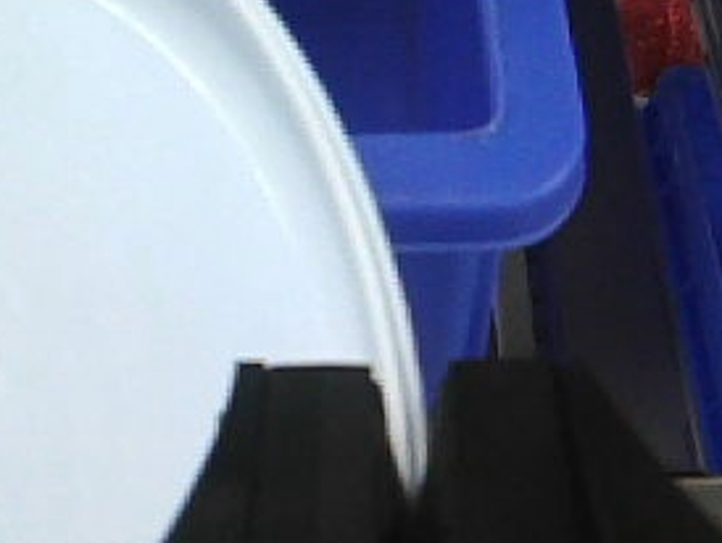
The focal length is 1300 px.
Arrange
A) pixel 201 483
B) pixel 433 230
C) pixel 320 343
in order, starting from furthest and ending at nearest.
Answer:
pixel 433 230 > pixel 320 343 > pixel 201 483

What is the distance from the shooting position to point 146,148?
156 mm

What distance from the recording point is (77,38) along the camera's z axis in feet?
0.526

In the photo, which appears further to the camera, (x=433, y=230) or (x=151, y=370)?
(x=433, y=230)

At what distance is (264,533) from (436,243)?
14.7cm

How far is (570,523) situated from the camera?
0.095m

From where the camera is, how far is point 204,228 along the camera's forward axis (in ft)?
0.501

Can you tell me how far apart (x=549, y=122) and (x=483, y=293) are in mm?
53

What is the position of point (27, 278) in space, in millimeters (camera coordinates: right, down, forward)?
(-40, 1, 159)

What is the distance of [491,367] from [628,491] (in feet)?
0.068

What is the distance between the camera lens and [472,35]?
26.8cm

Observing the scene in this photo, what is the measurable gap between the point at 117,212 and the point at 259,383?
5.1 cm

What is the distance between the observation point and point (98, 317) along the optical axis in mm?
156

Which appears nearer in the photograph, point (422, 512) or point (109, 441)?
point (422, 512)

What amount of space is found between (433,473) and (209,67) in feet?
0.224

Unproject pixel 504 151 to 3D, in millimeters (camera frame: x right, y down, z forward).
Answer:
(26, -22, 237)

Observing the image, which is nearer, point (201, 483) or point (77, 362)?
point (201, 483)

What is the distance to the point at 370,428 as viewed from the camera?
4.16 inches

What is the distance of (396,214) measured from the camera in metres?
0.234

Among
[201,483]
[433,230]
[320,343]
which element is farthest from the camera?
[433,230]

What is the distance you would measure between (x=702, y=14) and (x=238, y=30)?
0.427m

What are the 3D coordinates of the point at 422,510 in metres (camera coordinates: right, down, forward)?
(0.005, 0.018, 0.101)

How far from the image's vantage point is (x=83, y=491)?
0.156 meters
